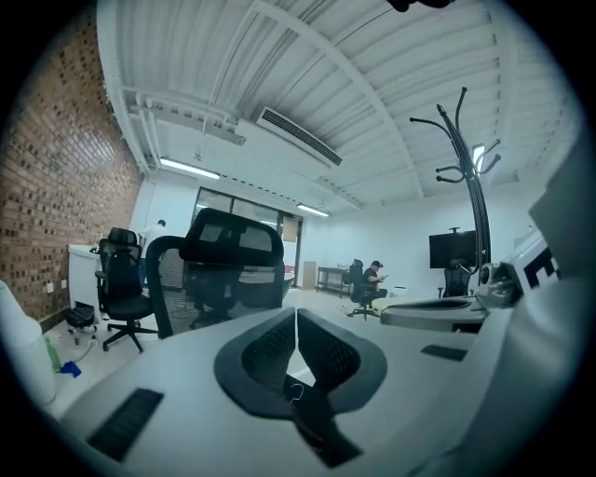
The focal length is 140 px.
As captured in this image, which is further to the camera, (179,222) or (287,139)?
(179,222)

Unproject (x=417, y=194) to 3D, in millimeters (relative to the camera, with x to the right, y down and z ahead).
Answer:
(5064, -1771, 5050)

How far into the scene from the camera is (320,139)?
3374mm

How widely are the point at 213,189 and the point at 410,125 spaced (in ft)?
24.464

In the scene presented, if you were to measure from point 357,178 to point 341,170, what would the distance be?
802mm

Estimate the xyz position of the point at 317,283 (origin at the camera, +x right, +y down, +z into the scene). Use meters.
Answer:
(0.942, 2.894, 8.130)

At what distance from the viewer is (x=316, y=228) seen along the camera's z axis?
29.256 feet

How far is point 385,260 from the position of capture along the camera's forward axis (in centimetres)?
587.5

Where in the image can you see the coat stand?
(477, 214)

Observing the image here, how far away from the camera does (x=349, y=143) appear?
3388 mm

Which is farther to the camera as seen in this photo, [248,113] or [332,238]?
[332,238]

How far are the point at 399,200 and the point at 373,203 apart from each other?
1307 mm

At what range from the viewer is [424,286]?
14.473ft

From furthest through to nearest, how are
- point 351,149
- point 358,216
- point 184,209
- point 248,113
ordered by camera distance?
point 358,216 → point 184,209 → point 351,149 → point 248,113

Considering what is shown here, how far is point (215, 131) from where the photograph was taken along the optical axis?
115.37 inches

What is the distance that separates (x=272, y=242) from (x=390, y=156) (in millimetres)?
4588

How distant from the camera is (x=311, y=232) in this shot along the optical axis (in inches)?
346.57

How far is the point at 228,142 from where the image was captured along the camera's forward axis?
3189 millimetres
